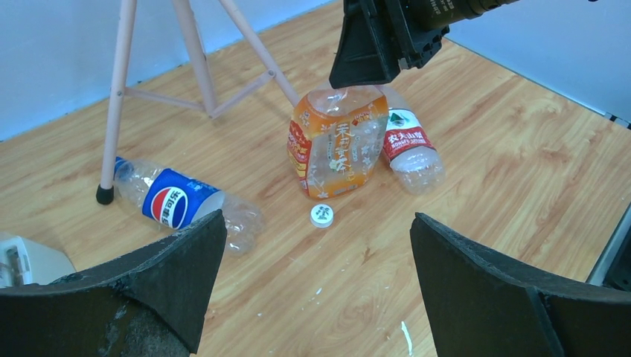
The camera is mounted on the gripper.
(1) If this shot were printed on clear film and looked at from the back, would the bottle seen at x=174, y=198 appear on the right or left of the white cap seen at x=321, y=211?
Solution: Right
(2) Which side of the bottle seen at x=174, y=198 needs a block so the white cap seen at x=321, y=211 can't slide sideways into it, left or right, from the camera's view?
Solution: Right
